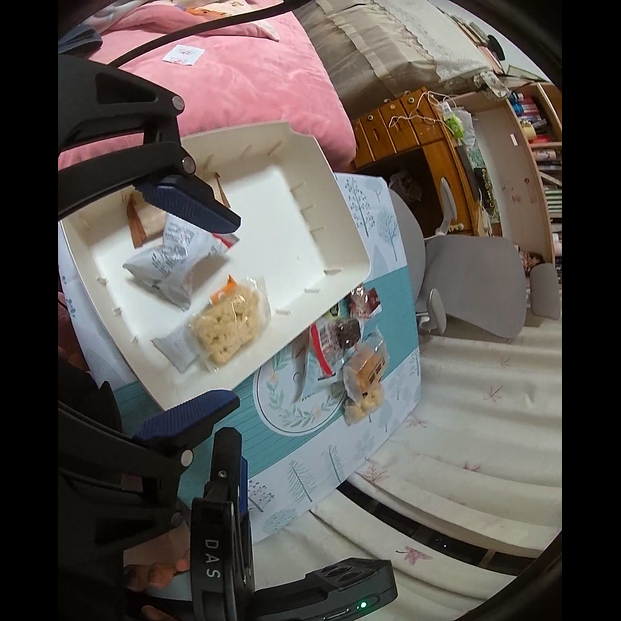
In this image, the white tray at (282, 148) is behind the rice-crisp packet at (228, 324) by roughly 0.054 m.
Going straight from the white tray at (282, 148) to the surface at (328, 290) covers 0.231 m.
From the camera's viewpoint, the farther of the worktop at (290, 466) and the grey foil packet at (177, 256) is the worktop.
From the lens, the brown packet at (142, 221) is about 0.217 m away.
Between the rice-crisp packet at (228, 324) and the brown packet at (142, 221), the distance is 0.158 m.
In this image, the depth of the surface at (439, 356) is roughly 0.726 m.
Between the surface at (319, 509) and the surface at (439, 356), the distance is 0.621 m.
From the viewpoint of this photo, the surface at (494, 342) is 0.617 m away.
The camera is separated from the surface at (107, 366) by 0.210 m.
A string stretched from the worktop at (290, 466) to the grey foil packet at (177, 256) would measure 0.387 m.
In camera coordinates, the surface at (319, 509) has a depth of 0.407 m.
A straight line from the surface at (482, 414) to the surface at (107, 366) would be 0.826 m long.
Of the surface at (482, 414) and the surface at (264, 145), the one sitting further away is the surface at (482, 414).
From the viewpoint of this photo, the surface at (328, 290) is 0.331 m away.
